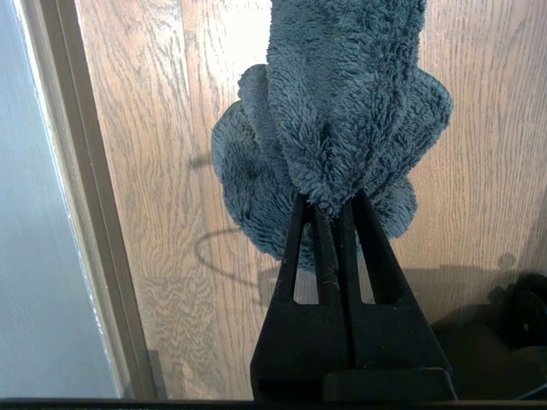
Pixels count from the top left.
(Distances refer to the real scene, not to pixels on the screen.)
Kindly provide the distance between the spot at pixel (142,157) and the spot at pixel (481,138).
Answer: Roughly 18 inches.
Would the spot at pixel (481,138) be more than 10 inches from the camera in this shot?
Answer: Yes.
Can you tell how far the spot at pixel (469,117) is from the camera?
Answer: Roughly 18 inches.
how far is it the spot at pixel (36,83) to the spot at pixel (257,270)
Answer: Roughly 14 inches.
